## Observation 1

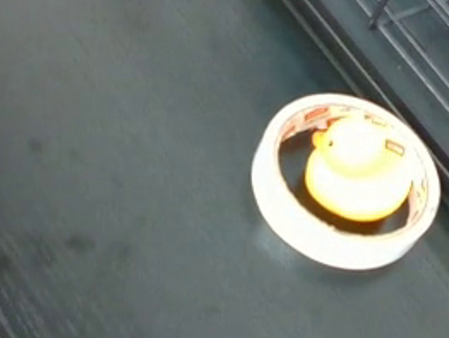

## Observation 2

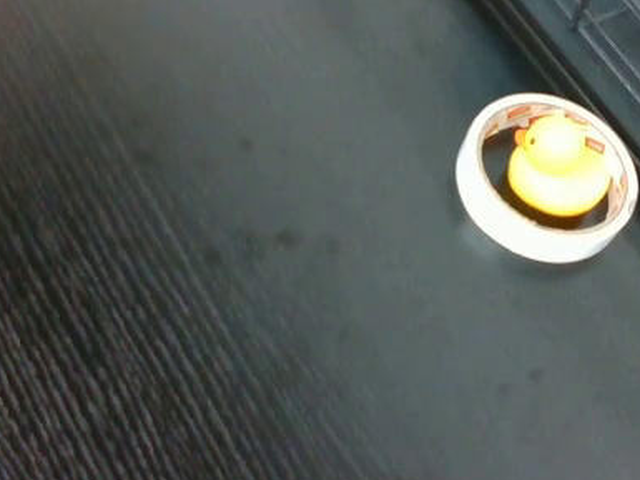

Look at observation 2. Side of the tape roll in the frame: right.
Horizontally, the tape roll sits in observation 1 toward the right.
